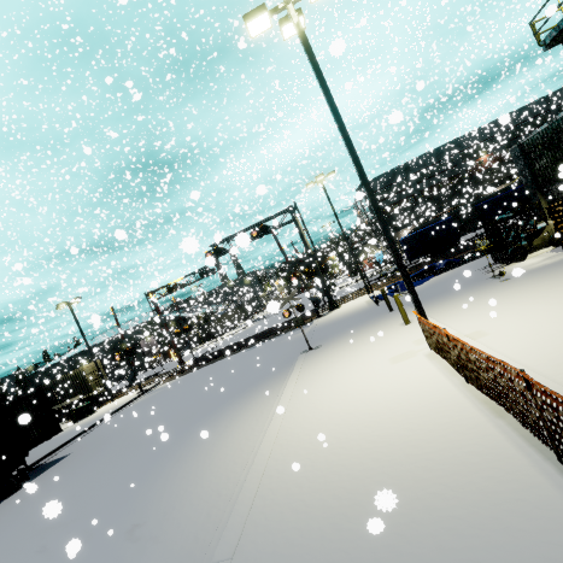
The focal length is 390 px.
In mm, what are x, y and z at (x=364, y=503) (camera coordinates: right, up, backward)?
(1068, -2871, -4814)

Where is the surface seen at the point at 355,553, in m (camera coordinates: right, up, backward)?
(0.80, -2.97, -4.01)

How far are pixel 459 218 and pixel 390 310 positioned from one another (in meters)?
27.3

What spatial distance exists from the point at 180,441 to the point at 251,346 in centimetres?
1982

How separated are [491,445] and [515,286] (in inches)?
412

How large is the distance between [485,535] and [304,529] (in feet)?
7.14

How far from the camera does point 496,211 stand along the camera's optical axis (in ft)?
93.5

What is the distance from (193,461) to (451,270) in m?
20.7

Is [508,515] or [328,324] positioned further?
[328,324]

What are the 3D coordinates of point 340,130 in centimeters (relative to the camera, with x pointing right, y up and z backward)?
(153, 389, -1043)

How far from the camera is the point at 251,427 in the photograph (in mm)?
10795

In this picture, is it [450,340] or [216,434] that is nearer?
[450,340]

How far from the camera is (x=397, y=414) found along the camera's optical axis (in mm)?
7073

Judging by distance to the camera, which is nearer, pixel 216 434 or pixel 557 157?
pixel 216 434

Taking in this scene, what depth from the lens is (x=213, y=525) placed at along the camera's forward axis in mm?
6345

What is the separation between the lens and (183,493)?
818 centimetres

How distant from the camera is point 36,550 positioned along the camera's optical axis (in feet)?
27.7

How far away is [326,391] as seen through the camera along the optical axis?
33.8ft

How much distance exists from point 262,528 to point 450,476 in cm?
264

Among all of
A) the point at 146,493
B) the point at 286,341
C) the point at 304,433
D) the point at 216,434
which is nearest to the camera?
the point at 304,433

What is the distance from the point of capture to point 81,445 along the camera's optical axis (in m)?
19.9

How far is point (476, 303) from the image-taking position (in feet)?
44.8

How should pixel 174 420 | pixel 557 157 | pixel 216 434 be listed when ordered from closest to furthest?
pixel 216 434
pixel 174 420
pixel 557 157
